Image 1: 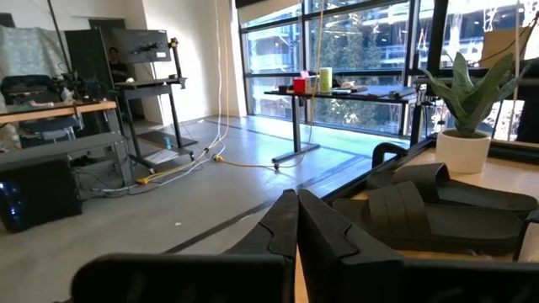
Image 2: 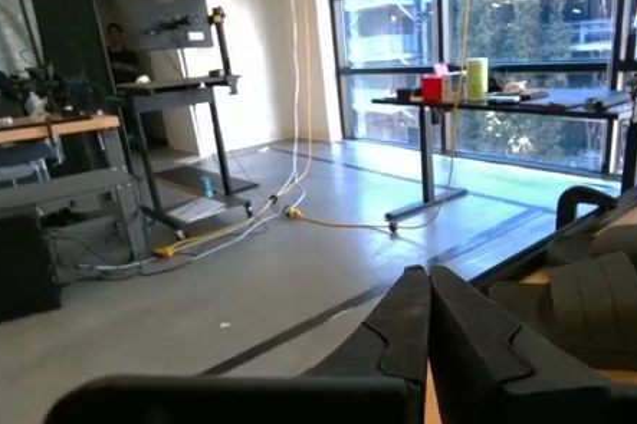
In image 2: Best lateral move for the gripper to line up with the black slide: right.
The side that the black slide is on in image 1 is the right.
